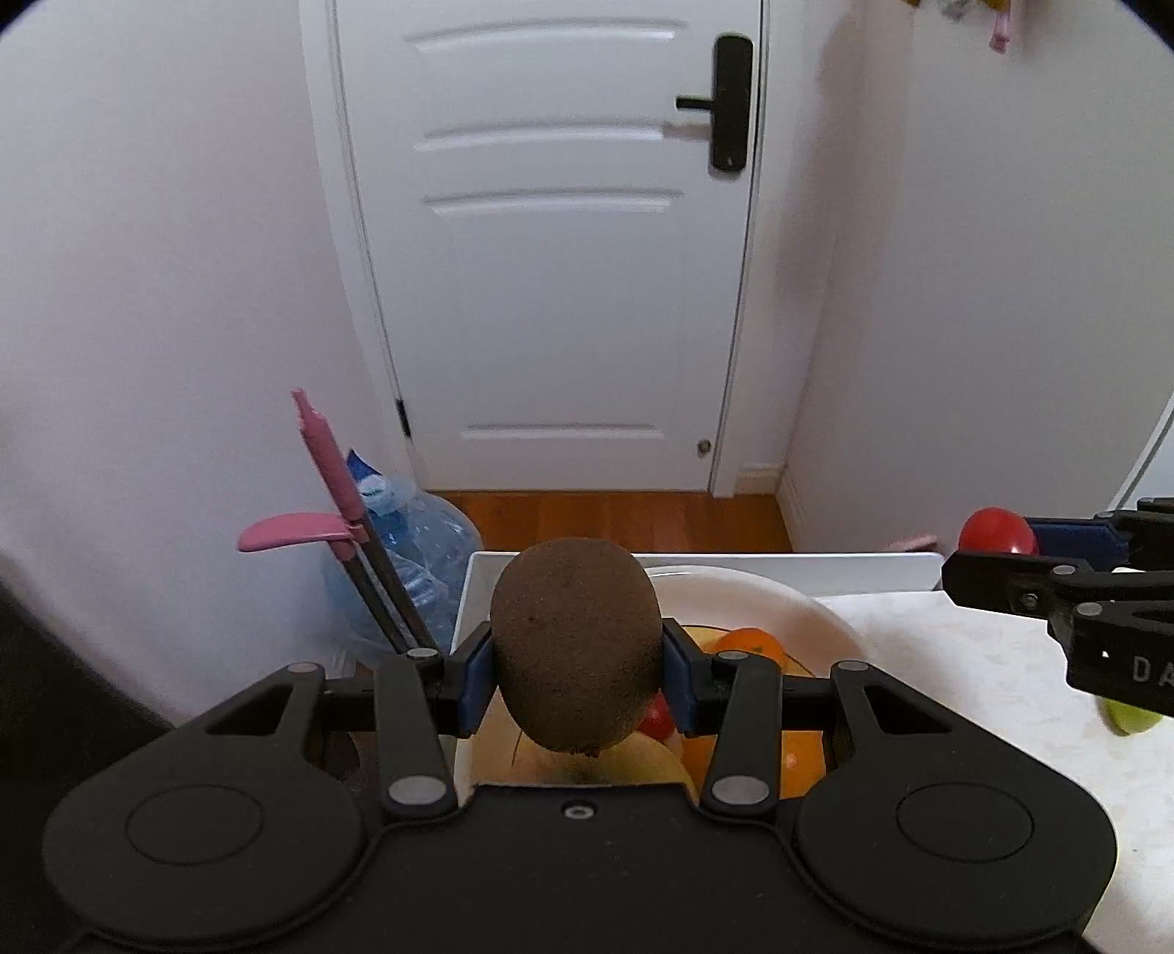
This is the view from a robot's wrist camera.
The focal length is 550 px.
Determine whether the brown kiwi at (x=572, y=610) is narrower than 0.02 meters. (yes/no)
No
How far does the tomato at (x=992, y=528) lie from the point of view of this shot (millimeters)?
140 millimeters
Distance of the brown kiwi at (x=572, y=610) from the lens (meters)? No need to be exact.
0.13 meters
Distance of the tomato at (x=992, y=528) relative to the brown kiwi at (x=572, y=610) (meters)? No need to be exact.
0.14 meters
